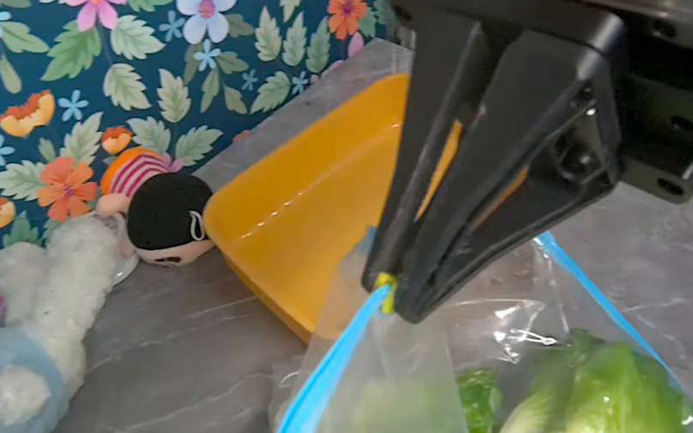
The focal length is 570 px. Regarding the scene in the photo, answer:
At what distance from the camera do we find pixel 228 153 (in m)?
0.80

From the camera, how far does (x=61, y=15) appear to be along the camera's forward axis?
0.57 meters

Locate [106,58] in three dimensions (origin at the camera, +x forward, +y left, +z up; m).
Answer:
(0.629, 0.279, 0.170)

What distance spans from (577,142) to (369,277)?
0.232 feet

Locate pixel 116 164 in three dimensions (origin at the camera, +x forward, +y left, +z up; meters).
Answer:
(0.689, 0.292, 0.061)

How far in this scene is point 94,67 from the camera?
2.044 ft

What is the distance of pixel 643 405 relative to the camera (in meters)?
0.43

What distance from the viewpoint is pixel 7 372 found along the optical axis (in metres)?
0.41

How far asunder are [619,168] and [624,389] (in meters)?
0.30

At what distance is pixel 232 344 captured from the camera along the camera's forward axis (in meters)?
0.58

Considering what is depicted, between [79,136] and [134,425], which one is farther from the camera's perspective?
[79,136]

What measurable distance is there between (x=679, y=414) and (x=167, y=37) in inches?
24.33

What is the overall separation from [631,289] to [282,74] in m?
0.52

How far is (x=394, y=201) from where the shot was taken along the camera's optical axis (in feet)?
0.57

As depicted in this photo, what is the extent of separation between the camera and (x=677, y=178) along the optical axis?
17.2 centimetres

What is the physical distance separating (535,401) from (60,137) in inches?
21.39

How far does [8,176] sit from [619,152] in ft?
2.01

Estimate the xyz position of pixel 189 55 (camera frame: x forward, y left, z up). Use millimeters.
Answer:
(713, 205, 192)

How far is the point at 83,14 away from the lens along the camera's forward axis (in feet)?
1.94
